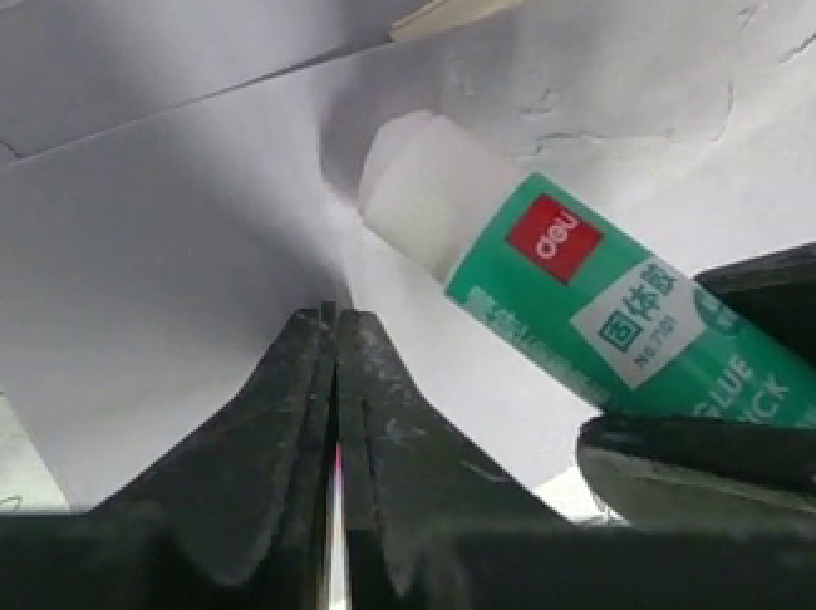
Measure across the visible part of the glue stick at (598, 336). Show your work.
Actual size ≈ 1.9 cm
Endpoints: (563, 387), (656, 253)
Size in pixels = √((656 − 563)² + (387 − 253)²) = 163 px
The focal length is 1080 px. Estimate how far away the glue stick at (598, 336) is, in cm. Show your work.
Distance = focal length × actual size / size in pixels = 1080 × 1.9 / 163 = 12.6 cm
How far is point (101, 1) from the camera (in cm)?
12.2
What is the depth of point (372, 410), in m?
0.10
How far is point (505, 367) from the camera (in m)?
0.17
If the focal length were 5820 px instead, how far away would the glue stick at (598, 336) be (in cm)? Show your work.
Distance = focal length × actual size / size in pixels = 5820 × 1.9 / 163 = 67.8 cm
